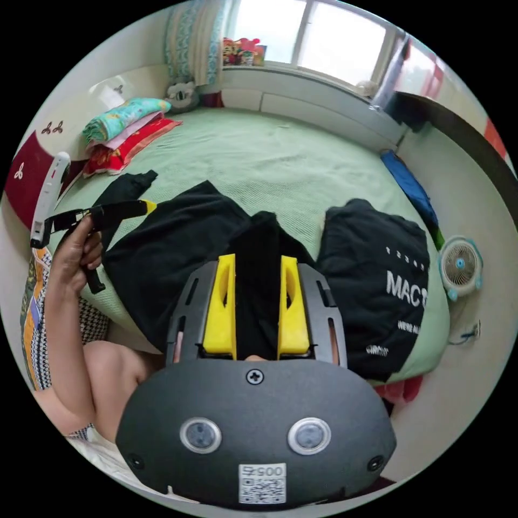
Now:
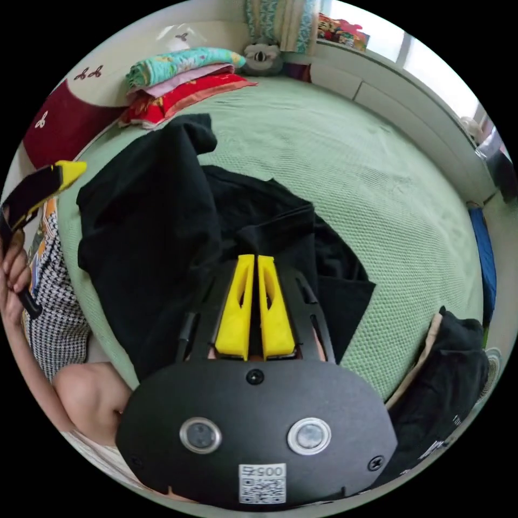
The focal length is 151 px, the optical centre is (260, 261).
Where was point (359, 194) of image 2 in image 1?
[255, 176]
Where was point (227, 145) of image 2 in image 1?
[178, 174]
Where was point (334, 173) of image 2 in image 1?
[239, 171]
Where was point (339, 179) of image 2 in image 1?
[242, 173]
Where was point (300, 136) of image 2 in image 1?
[217, 157]
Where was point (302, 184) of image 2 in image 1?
[221, 182]
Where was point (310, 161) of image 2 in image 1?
[224, 170]
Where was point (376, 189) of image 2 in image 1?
[268, 170]
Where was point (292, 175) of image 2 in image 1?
[215, 179]
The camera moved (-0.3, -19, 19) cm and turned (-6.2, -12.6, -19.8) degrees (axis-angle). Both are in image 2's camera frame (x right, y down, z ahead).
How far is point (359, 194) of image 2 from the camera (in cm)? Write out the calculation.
Match in image 1: (255, 176)
Lens distortion: too large to triangulate
Depth by eye ~ 24.9 cm
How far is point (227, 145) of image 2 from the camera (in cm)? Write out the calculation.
Match in image 1: (178, 174)
Lens distortion: too large to triangulate
Depth by eye ~ 27.4 cm
